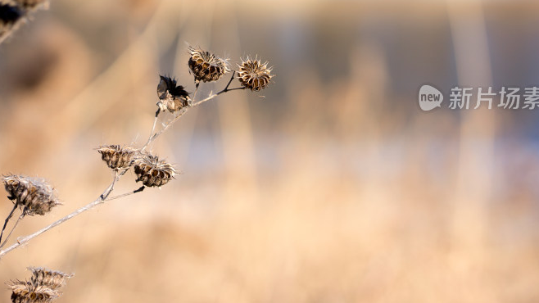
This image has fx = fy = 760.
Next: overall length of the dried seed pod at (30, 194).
about 2.1 centimeters
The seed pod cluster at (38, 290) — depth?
about 26.2 centimeters
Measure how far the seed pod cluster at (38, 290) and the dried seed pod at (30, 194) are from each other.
about 3.3 centimeters
